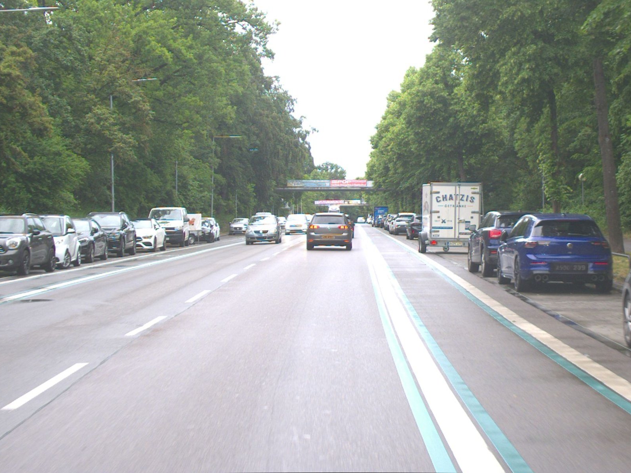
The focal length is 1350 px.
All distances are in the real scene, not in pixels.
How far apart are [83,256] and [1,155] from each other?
23.6 ft

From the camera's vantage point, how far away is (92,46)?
63936mm

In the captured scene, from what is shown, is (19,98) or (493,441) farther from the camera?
(19,98)

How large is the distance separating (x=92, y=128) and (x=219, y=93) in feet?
37.5

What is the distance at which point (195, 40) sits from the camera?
72.6m

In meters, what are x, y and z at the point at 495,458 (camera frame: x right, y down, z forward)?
(1.10, 1.35, 8.24)

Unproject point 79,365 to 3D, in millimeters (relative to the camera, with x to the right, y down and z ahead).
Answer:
(-2228, 1214, 12781)

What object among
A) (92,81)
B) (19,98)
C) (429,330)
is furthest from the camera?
(92,81)

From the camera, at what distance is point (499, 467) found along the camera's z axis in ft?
26.0

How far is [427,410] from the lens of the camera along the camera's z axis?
33.8 feet

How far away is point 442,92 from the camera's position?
78.3 meters

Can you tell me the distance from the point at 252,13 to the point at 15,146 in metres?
33.2

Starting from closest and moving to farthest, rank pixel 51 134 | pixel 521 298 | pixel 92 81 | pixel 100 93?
pixel 521 298 → pixel 51 134 → pixel 100 93 → pixel 92 81

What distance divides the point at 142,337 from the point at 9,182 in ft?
119

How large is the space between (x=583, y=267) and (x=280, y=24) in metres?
53.3

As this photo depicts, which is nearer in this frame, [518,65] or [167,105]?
[518,65]

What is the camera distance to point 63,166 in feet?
167

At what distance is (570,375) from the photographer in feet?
40.7

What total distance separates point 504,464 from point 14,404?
425 centimetres

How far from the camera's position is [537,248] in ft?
80.6

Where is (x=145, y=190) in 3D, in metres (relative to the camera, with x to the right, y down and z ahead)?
(-9.58, -2.59, 76.12)

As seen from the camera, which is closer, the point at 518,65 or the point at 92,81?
the point at 518,65

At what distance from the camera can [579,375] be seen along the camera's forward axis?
12.5 metres
